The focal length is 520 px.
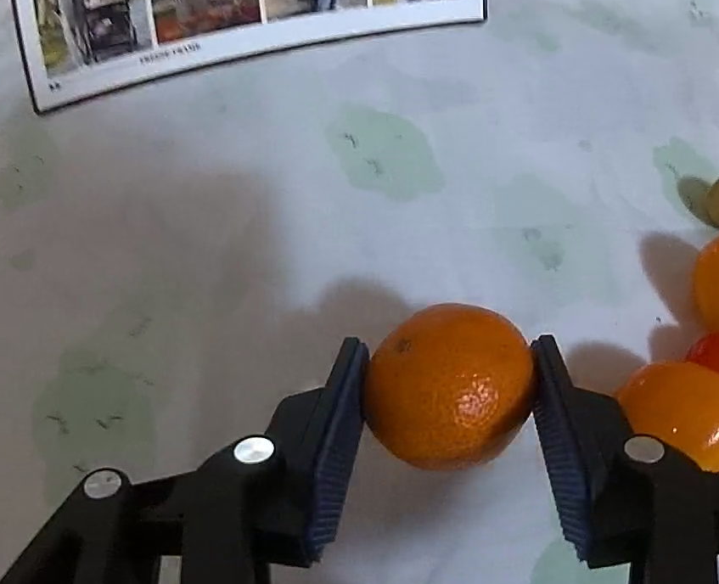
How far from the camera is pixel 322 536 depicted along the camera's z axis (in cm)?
7.5

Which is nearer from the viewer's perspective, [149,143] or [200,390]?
[200,390]

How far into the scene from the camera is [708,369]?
0.124 metres

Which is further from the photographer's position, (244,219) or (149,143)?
(149,143)

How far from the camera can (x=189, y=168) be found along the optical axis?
0.221 m

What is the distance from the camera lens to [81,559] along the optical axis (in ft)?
0.191

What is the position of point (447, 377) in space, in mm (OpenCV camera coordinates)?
(17, 17, 100)

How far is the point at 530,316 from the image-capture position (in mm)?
172

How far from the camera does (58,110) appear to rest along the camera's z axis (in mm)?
254

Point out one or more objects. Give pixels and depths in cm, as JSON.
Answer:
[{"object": "cloth-covered table", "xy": [200, 269], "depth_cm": 18.7}, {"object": "orange", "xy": [451, 385], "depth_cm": 10.0}]

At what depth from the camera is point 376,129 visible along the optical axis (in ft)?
0.771

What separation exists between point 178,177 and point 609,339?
18.5 cm

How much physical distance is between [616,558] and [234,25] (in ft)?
0.970

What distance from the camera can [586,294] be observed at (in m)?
0.177

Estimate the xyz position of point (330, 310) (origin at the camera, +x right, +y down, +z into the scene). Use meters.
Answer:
(-0.010, 0.006, 0.177)

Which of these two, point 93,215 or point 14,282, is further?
point 93,215

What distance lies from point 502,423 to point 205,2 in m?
0.264

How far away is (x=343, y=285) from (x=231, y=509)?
0.390 ft
